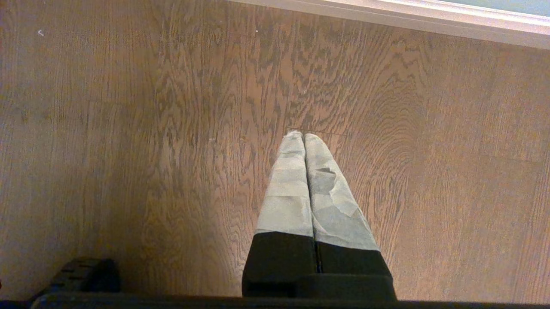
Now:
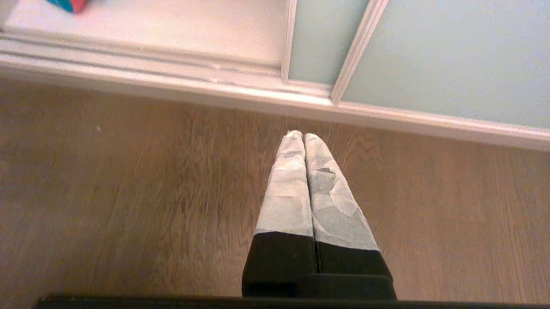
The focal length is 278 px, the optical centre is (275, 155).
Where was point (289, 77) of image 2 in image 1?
out of view
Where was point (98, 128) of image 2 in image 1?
[40, 32]
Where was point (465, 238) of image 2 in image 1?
[507, 179]
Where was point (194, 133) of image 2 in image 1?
[173, 40]
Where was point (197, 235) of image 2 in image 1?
[190, 172]
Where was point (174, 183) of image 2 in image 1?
[155, 109]
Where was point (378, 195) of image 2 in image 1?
[412, 127]
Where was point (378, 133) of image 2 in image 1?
[426, 40]
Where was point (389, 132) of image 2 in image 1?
[442, 38]
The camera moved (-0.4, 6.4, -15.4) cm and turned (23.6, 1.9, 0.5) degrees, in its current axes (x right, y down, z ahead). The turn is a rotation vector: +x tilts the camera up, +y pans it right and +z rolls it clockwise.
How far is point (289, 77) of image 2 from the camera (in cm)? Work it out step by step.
Match in image 1: out of view, so can't triangulate
Depth ≈ 65.2 cm
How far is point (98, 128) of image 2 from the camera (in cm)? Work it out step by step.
Match in image 1: (40, 32)
Lens distortion: small
Corrected for the turn = (40, 32) rotated by (-23.6, -1.9, -0.5) degrees = (45, 154)
Shift in x = 45 - 98 = -53 px
Pixels from centre = 45 - 275 = -230 px
Depth = (focal length × move right - pixels from centre × move ahead) / shift = (278 × (-0.4) - (-230) × (-15.4)) / (-53) = (-111.2 - 3542) / (-53) = -3653.2 / (-53) = 68.9 cm
